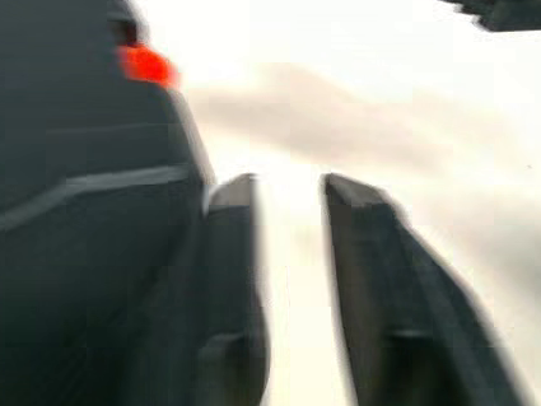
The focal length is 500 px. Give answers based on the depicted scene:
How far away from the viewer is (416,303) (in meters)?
0.069

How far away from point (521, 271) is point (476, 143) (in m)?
0.098

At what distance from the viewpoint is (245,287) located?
6.7 centimetres

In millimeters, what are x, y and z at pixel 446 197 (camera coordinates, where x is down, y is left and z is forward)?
(-3, -83, 243)

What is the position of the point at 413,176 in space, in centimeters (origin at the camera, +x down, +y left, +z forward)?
(-1.3, -6.9, 24.7)

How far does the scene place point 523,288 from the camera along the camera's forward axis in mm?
216

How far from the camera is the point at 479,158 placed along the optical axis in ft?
0.922

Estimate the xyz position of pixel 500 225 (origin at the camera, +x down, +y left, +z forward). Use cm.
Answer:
(1.1, -10.8, 24.1)

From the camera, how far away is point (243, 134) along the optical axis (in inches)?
8.88

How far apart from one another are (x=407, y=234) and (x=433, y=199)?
16.9 centimetres

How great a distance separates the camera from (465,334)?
0.066m

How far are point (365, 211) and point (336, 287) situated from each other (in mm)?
13

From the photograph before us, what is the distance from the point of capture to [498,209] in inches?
9.85

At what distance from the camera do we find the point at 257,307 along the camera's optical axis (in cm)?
6.6

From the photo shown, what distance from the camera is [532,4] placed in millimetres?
144
